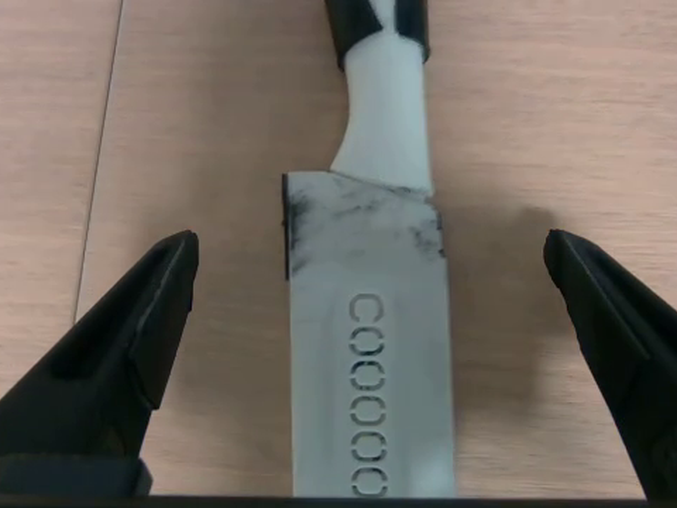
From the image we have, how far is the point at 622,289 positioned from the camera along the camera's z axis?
0.319ft

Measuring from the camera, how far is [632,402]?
0.087 meters

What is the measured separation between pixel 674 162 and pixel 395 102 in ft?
0.344

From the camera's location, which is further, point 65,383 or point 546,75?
point 546,75

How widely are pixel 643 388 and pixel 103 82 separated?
19.1cm

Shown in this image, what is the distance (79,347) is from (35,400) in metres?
0.013

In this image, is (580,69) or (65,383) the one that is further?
(580,69)

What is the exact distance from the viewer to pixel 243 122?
0.552 feet

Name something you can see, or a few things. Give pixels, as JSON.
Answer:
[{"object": "knife", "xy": [371, 369]}]

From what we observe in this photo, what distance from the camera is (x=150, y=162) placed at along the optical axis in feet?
0.541

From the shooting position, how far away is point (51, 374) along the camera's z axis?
74mm

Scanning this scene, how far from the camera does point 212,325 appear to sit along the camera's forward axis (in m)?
0.153

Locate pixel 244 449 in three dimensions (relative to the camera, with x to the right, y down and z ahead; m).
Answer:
(-0.030, 0.062, 0.145)

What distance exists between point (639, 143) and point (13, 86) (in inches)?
9.09

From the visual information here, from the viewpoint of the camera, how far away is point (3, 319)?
0.504ft

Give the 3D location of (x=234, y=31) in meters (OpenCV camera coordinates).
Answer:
(-0.040, -0.085, 0.175)

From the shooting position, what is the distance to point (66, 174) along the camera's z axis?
16.4cm
